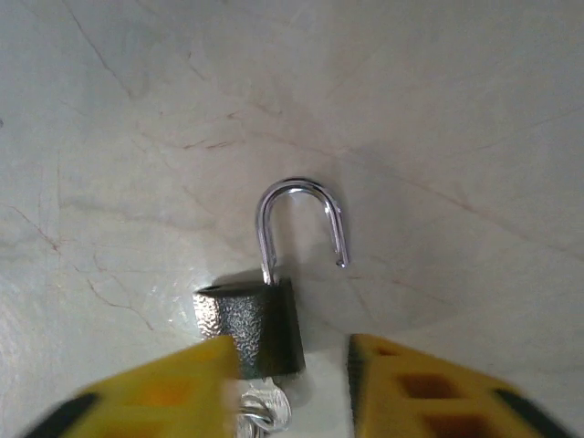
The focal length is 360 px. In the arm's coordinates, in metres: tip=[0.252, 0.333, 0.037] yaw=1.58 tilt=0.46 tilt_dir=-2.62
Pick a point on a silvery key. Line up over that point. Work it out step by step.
Silvery key: at (263, 413)
Where the gripper would land: (310, 324)
Error right in the image: about -0.016 m
Error up in the image: about -0.034 m
Image right, in the arm's axes = (cos(yaw), sin(yaw)) = (cos(1.58), sin(1.58)) = (-0.009, 1.000)
Image up, in the arm's axes = (-sin(yaw), cos(yaw)) = (-1.000, -0.009)
Move = error right * image right + error up * image up = -0.016 * (-0.009, 1.000) + (-0.034) * (-1.000, -0.009) = (0.034, -0.016) m
New position = tip + move = (0.252, 0.333) + (0.034, -0.016) = (0.286, 0.317) m
Length of the move = sqrt(0.034^2 + (-0.016)^2) = 0.038 m
Lined up before the move (within 0.02 m)? 0.038 >= 0.02, so no
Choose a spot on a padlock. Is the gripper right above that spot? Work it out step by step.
Padlock: at (254, 327)
Where the gripper would land: (310, 324)
Error right in the image: about -0.014 m
Error up in the image: about 0.002 m
Image right, in the arm's axes = (cos(yaw), sin(yaw)) = (cos(1.58), sin(1.58)) = (-0.009, 1.000)
Image up, in the arm's axes = (-sin(yaw), cos(yaw)) = (-1.000, -0.009)
Move = error right * image right + error up * image up = -0.014 * (-0.009, 1.000) + 0.002 * (-1.000, -0.009) = (-0.002, -0.014) m
New position = tip + move = (0.252, 0.333) + (-0.002, -0.014) = (0.250, 0.319) m
Length of the move = sqrt((-0.002)^2 + (-0.014)^2) = 0.014 m
Lined up (within 0.02 m)? 0.014 < 0.02, so yes
